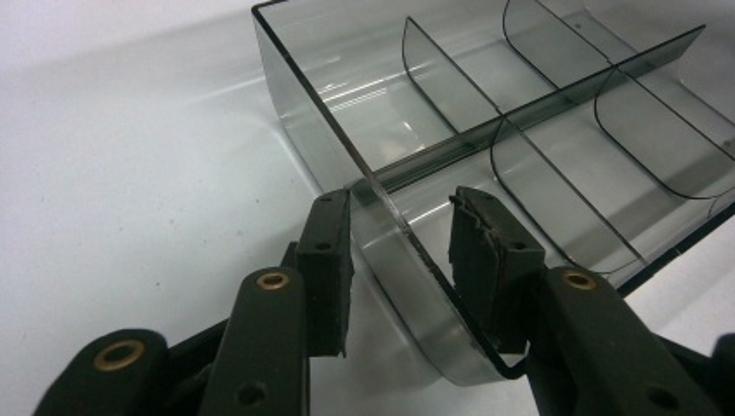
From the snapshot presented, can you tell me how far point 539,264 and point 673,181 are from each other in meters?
0.129

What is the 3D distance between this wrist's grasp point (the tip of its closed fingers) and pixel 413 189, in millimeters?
25

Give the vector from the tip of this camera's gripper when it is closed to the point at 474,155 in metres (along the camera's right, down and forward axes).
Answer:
(0.031, -0.028, 0.030)

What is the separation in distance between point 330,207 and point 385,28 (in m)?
0.101

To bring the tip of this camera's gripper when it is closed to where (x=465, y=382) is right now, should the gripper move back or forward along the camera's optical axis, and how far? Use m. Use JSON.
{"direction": "back", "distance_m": 0.029}

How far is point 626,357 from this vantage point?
0.050m

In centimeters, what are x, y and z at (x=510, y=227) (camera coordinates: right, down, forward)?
(2.9, 0.4, 7.5)

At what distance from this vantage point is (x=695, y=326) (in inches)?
4.78

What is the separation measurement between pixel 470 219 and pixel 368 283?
49mm

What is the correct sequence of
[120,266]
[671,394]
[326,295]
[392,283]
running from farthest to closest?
[120,266] → [392,283] → [326,295] → [671,394]

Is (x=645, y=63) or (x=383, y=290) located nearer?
(x=383, y=290)

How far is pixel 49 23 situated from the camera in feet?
0.559

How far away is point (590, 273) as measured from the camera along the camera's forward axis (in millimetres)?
67

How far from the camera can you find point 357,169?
0.082 meters

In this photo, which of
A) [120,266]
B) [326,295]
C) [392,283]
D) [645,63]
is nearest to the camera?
[326,295]

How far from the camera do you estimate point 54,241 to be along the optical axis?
0.394ft

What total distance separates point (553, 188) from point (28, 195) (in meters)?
0.188

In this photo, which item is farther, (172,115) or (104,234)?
(172,115)

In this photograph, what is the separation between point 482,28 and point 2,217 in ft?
0.704

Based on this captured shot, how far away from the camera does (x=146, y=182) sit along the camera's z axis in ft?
0.437

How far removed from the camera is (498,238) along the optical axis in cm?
7.2

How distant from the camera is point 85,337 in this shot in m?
0.107

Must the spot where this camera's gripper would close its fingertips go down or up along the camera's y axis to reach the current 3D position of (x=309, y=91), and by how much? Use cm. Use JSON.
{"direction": "up", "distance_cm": 3.6}

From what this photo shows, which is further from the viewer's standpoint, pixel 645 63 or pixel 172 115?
pixel 645 63

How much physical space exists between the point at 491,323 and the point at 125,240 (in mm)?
115

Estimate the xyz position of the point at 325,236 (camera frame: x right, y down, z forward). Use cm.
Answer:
(-0.8, 0.5, 7.3)

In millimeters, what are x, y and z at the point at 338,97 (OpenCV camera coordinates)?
(-12, -46, 158)
